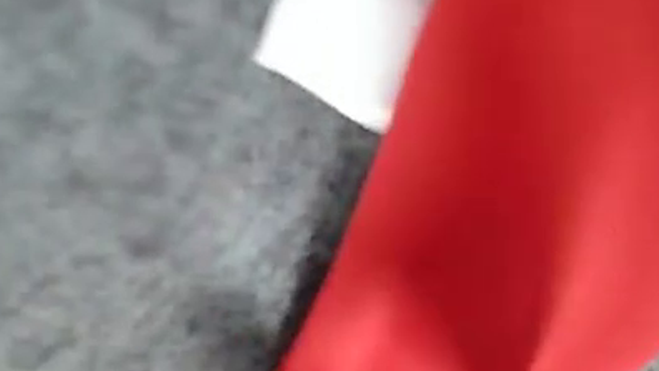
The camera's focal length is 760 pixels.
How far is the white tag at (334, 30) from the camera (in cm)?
9.4
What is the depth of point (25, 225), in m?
0.09
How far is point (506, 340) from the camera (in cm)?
13.6
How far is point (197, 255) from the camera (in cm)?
10.3
